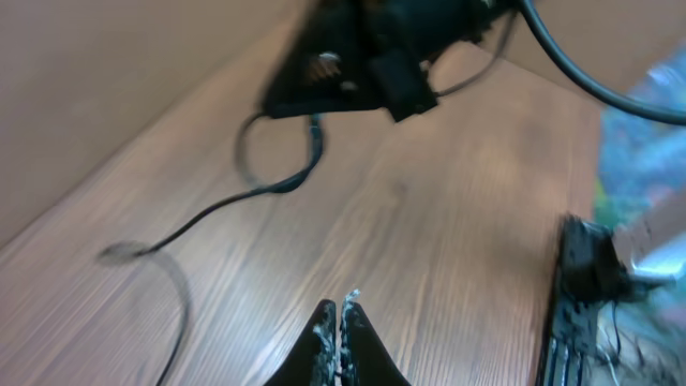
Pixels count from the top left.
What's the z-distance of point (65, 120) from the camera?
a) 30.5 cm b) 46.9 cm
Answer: b) 46.9 cm
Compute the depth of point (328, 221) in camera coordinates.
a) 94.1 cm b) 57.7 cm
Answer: b) 57.7 cm
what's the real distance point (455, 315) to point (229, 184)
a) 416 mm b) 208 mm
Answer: a) 416 mm
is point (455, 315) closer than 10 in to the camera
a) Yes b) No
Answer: b) No
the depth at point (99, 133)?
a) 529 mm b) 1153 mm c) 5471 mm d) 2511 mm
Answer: a) 529 mm
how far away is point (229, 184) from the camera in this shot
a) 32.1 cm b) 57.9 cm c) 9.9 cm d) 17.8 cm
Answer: b) 57.9 cm
